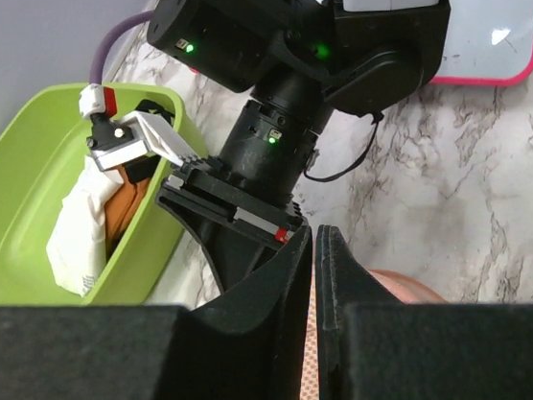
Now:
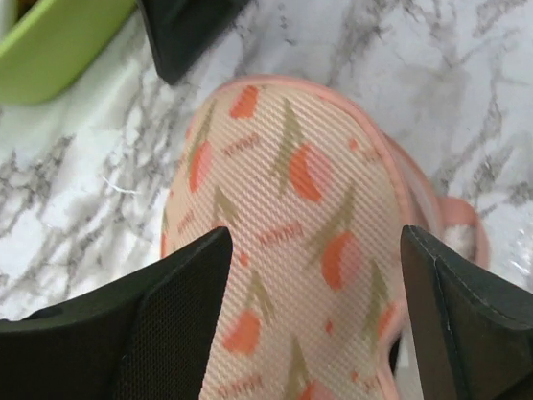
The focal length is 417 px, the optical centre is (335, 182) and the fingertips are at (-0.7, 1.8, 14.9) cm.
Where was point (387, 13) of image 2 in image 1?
[383, 168]
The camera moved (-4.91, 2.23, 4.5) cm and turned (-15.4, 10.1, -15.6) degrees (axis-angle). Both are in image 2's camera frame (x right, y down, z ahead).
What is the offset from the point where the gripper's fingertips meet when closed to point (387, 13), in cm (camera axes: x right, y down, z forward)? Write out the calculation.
Same point in image 1: (383, 168)
Lens distortion: small
Corrected for the turn = (383, 168) rotated by (15.4, -10.1, 15.6) degrees = (328, 58)
Parallax in x = 328 - 387 = -59 px
Pixels from centre = 328 - 335 = -7 px
Depth = (focal length · move right - pixels from centre · move ahead) / parallax = (417 · (-4.91) - (-7) · 4.5) / (-59) = (-2047.47 - (-31.5)) / (-59) = -2015.97 / (-59) = 34.2 cm
Right of the camera = (x - centre x) · depth / focal length = (387 - 335) · 34.2 / 417 = 4.3 cm
Down from the camera = (y - centre y) · depth / focal length = (13 - 182) · 34.2 / 417 = -13.9 cm
From the fingertips = (right, down, depth) - fingertips = (4.3, -13.9, 34.2) - (-0.7, 1.8, 14.9) = (5.0, -15.7, 19.3) cm
Between the fingers? no
